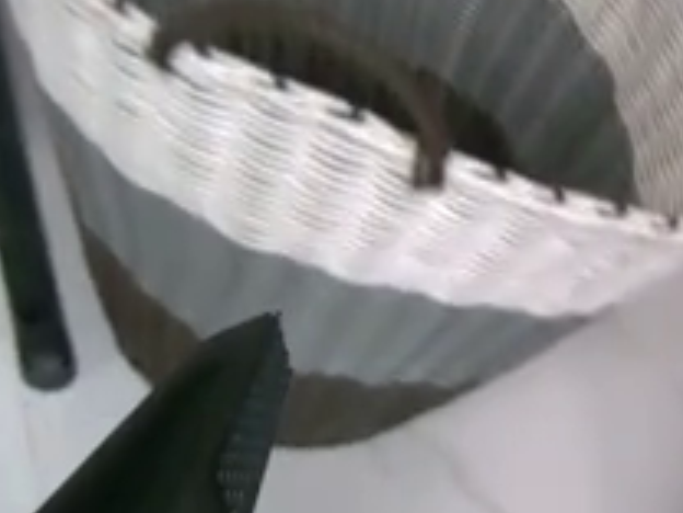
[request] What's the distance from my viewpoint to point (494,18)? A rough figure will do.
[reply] 86 cm from the camera.
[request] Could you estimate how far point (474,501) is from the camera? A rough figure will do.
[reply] Around 92 cm.
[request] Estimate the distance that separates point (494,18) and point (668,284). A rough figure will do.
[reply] It's about 36 cm.
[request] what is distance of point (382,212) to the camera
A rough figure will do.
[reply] Depth: 59 cm.
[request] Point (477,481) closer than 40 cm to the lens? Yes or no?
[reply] no
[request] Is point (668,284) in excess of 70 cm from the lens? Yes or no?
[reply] yes
